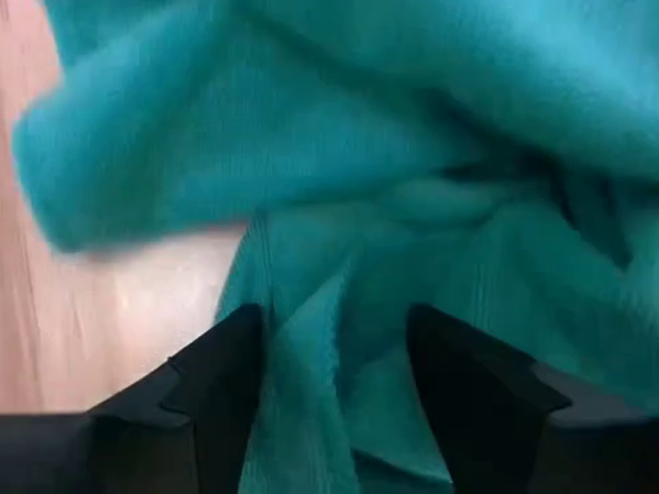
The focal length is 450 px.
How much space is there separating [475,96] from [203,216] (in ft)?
0.24

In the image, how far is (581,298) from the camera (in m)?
0.11

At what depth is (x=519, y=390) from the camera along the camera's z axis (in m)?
0.07

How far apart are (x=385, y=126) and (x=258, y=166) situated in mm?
34

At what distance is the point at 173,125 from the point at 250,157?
0.02 meters

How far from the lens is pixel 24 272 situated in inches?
4.74

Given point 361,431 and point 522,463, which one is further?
point 361,431

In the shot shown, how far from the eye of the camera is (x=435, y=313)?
10.0 cm

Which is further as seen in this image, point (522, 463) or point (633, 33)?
point (633, 33)

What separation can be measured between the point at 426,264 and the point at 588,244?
39 mm

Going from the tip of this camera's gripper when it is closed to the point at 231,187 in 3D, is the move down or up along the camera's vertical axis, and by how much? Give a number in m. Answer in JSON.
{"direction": "up", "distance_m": 0.036}

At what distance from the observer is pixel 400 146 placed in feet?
0.38

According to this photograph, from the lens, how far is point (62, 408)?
11.2cm

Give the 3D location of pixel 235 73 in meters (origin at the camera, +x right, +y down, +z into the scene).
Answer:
(-0.024, -0.044, 0.111)

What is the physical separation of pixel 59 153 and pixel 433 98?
9.2 cm

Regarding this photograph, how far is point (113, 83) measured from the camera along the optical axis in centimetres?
10.3

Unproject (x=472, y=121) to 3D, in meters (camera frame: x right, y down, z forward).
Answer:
(0.035, -0.031, 0.113)

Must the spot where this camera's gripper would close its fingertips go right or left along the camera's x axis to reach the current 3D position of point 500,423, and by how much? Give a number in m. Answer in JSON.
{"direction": "right", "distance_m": 0.024}

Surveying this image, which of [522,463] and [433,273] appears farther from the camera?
[433,273]

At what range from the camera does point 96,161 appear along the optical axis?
4.16 inches

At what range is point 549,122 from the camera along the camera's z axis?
101 millimetres

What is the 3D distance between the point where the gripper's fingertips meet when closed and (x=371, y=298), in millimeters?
12

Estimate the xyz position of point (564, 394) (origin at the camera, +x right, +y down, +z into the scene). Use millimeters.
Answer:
(34, 21, 66)

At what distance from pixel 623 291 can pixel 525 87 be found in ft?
0.17

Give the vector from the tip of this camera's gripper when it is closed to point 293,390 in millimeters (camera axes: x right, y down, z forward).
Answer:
(-11, 14, -5)
